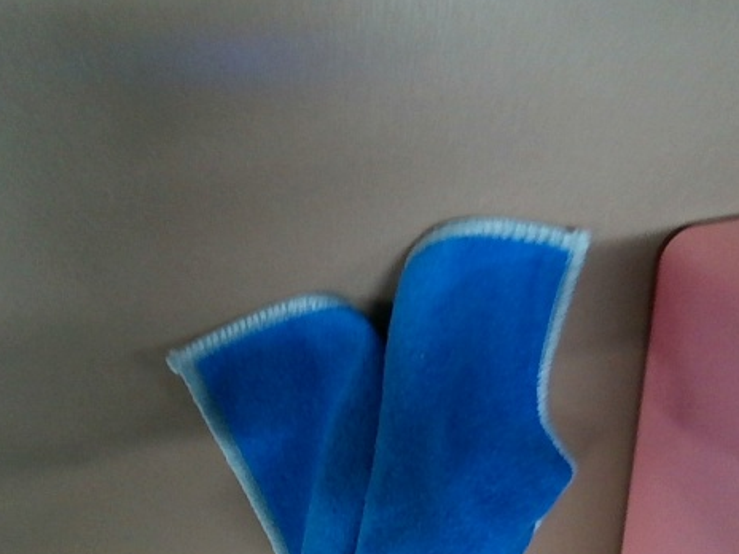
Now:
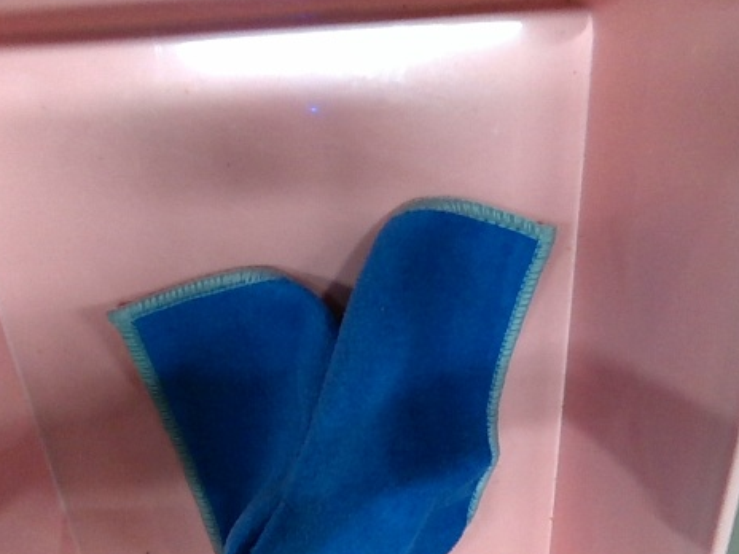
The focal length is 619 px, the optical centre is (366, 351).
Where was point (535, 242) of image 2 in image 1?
moved
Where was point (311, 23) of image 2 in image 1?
out of view
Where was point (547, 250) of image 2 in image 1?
moved
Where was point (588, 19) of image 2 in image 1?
out of view
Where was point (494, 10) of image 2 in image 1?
out of view
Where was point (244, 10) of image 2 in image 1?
out of view
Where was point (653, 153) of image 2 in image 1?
out of view
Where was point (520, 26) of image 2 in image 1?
out of view
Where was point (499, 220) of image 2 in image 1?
moved
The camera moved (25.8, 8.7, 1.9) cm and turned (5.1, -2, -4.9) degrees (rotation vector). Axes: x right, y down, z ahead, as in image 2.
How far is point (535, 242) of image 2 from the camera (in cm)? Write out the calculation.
In image 1: it moved, so can't triangulate
Depth by eye ≈ 22.7 cm
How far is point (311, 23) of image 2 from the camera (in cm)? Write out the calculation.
In image 1: out of view, so can't triangulate
Depth by eye ≈ 19.5 cm
